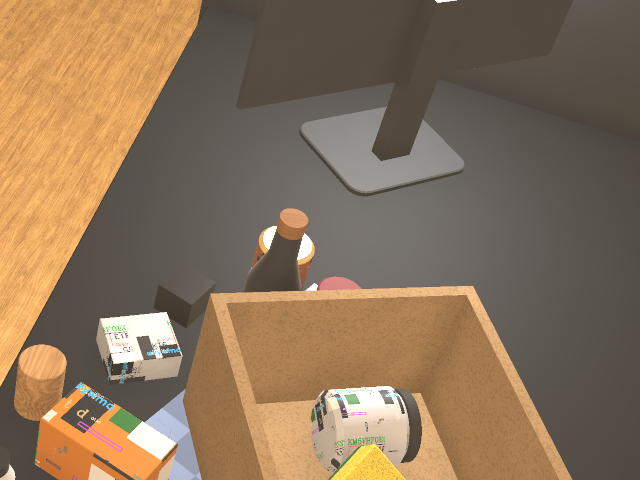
Query: Range to the monitor seen at (381, 54), in meters?
Result: about 1.5 m
Query: How much distance separates the camera from the block seen at (184, 295), in meters?
Result: about 1.3 m
Query: Now find how far the box seen at (138, 348) is from the surface at (394, 189). Give it in meters.
Result: about 0.5 m
Query: When you look at this photo, can you tell me which of the two, the surface at (395, 281) or the box seen at (138, 348), is positioned farther away from the camera that took it?
Result: the surface at (395, 281)
Query: Where along the depth axis is the surface at (394, 189), counting from the camera, in meters?
Result: about 1.6 m
